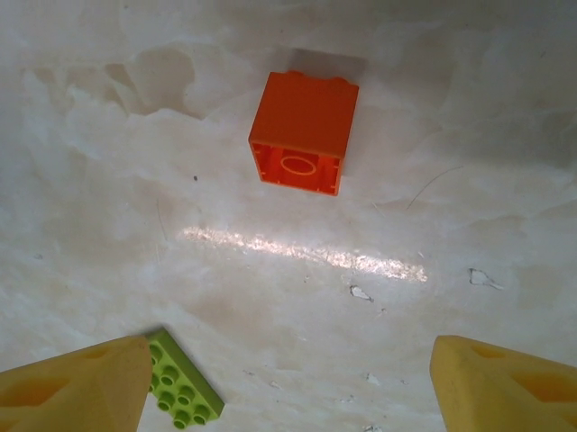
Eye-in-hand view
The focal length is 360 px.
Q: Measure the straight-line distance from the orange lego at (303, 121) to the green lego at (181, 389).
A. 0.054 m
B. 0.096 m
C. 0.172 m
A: C
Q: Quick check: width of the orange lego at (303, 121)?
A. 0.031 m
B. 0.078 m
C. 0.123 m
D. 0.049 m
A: A
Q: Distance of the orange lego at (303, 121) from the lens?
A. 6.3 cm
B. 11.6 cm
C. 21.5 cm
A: B
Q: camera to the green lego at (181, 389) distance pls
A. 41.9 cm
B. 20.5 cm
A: B
